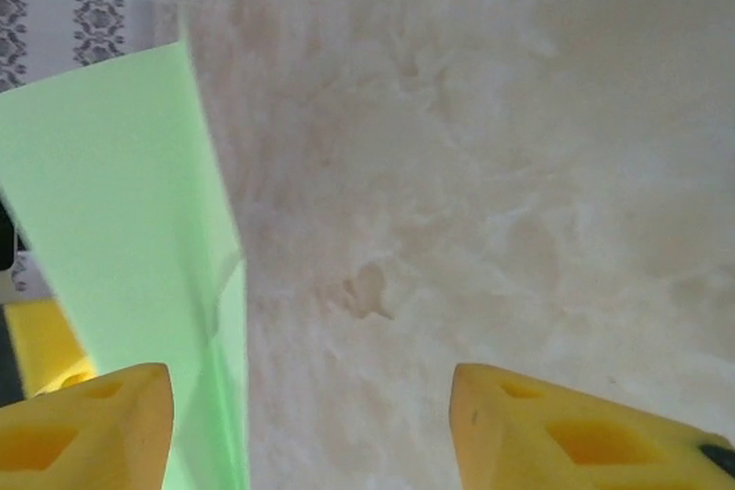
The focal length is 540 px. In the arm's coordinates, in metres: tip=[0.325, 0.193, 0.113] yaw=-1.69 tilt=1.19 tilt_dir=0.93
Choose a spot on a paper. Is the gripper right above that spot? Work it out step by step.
Paper: pixel (99, 150)
Spot straight below the gripper: (676, 329)
Error right in the picture ≈ -0.081 m
Error up in the picture ≈ 0.049 m
Picture right, in the arm's axes = (cos(yaw), sin(yaw)) = (cos(-1.69), sin(-1.69)) = (-0.119, -0.993)
Picture up, in the arm's axes = (-sin(yaw), cos(yaw)) = (0.993, -0.119)
Move = error right * picture right + error up * picture up = -0.081 * (-0.119, -0.993) + 0.049 * (0.993, -0.119) = (0.058, 0.075) m
New position = tip + move = (0.325, 0.193) + (0.058, 0.075) = (0.383, 0.268) m
Length of the move = sqrt(0.058^2 + 0.075^2) = 0.095 m
Lined up (within 0.02 m)? 0.095 >= 0.02, so no
